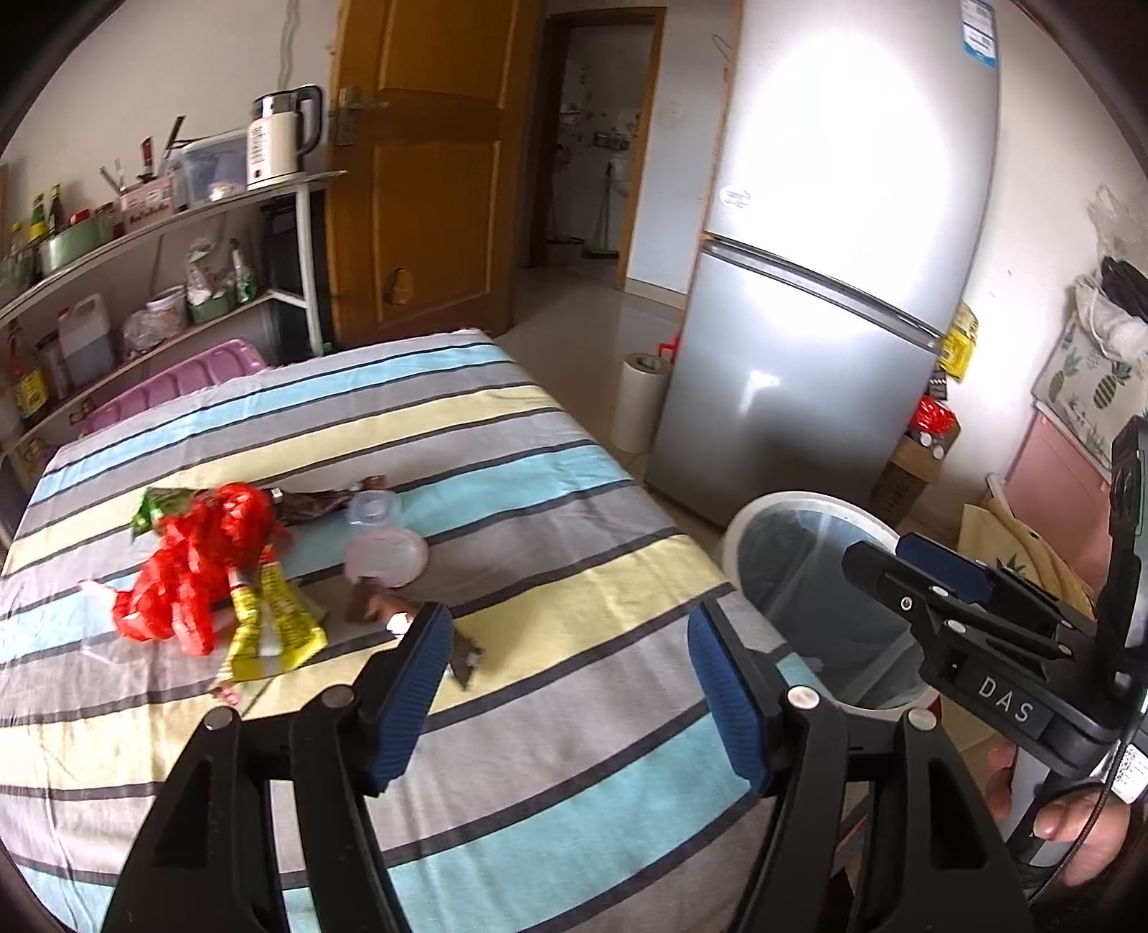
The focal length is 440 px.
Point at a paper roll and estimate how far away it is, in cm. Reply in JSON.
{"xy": [639, 402], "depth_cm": 110.3}
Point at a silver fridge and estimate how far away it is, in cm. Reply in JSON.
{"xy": [847, 252], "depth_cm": 54.0}
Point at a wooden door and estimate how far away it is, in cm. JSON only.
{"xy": [424, 166], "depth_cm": 101.1}
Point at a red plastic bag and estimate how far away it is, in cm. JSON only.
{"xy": [194, 568], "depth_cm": 16.1}
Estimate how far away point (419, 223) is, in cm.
113.1
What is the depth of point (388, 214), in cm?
102.6
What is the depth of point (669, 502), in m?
1.05
